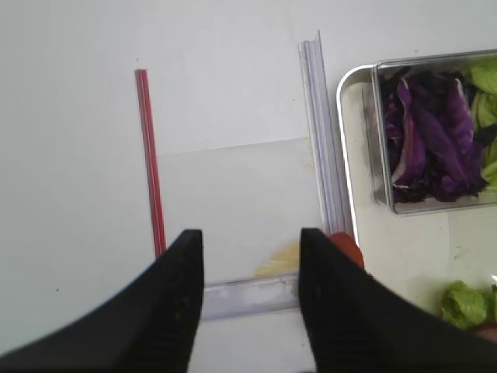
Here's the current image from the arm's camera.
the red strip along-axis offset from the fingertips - 275 mm
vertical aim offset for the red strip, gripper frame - 14 mm up
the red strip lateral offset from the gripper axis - 102 mm left
